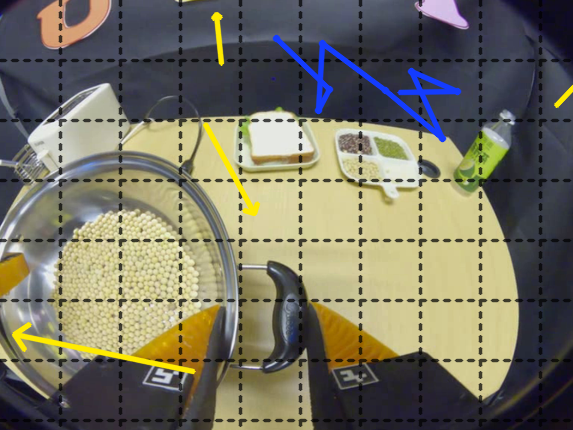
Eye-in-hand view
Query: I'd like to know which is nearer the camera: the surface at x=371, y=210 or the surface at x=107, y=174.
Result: the surface at x=107, y=174
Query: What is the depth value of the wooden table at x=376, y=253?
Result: around 32.6 cm
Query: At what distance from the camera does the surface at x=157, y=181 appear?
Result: around 18.2 cm
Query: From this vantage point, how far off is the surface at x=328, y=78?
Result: around 51.2 cm
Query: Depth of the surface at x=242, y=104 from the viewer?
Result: around 56.6 cm
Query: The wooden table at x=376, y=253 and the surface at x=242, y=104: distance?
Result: around 52.3 cm
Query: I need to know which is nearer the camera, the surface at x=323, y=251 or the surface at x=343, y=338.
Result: the surface at x=343, y=338
